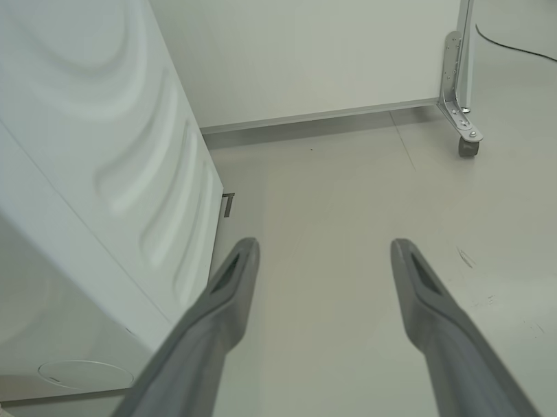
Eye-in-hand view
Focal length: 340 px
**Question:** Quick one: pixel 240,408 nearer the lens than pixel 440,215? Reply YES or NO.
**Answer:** YES.

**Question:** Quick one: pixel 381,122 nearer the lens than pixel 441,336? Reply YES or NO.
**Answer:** NO.

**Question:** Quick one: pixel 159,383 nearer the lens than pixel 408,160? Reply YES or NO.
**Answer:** YES.

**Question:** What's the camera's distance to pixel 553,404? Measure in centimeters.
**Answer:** About 38.7cm.

